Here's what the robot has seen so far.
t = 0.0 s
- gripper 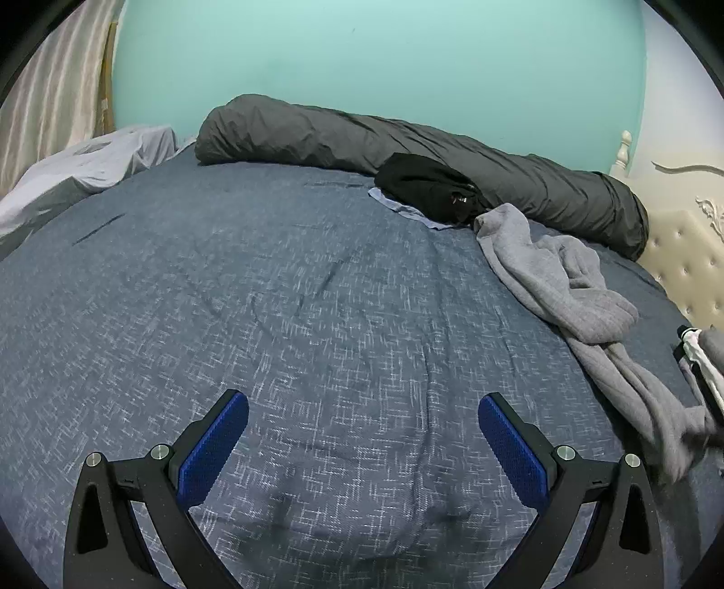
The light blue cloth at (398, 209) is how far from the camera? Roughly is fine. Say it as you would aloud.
Sixty centimetres

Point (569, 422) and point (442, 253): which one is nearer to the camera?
Point (569, 422)

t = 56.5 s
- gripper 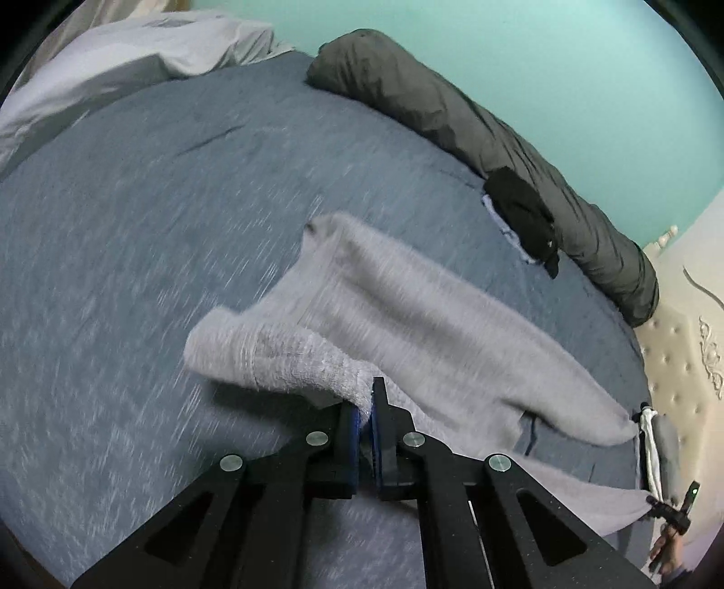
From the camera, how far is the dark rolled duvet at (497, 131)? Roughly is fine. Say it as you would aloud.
Seventy-three centimetres

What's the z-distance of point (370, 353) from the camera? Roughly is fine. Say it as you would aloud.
Twenty-six centimetres

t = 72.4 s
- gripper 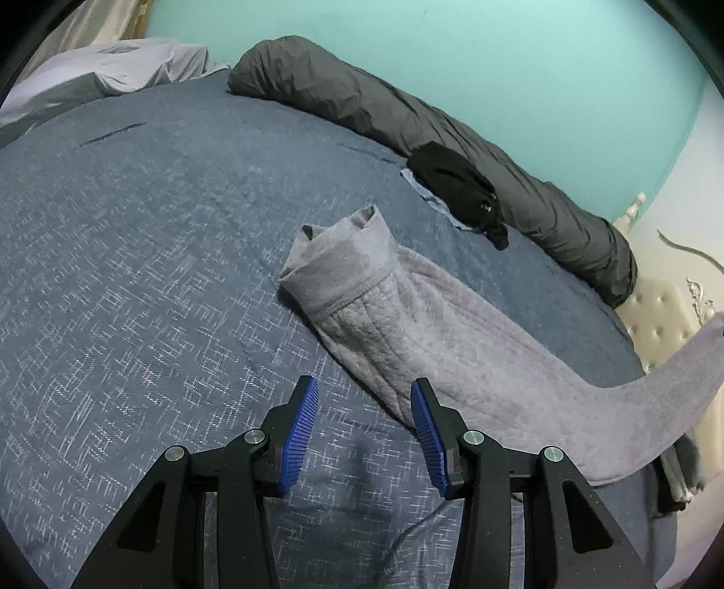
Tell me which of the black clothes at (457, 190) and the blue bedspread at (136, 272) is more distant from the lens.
The black clothes

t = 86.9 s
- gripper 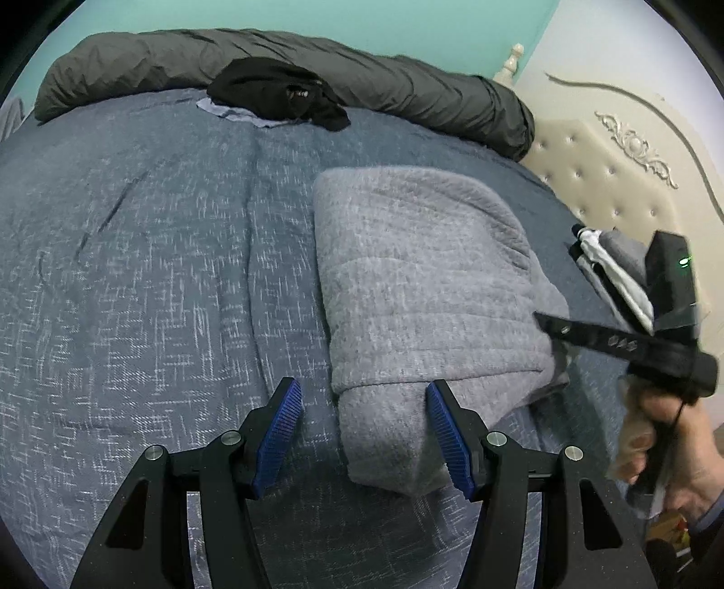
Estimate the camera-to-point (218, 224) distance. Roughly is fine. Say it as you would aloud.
Twenty-two centimetres

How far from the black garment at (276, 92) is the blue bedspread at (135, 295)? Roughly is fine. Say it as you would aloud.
Forty-eight centimetres

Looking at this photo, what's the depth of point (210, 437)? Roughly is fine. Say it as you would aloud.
Thirteen centimetres

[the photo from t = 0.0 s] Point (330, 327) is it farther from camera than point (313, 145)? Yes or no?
No

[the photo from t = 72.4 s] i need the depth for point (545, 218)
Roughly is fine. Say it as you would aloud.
Seventy-nine centimetres

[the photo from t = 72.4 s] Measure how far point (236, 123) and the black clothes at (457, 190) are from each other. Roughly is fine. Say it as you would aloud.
Fifty-four centimetres

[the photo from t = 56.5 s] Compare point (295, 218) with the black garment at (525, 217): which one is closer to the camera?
Point (295, 218)

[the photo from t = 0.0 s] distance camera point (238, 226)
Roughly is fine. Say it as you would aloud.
Forty-four centimetres

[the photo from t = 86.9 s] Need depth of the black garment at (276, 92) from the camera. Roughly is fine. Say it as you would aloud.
Forty centimetres

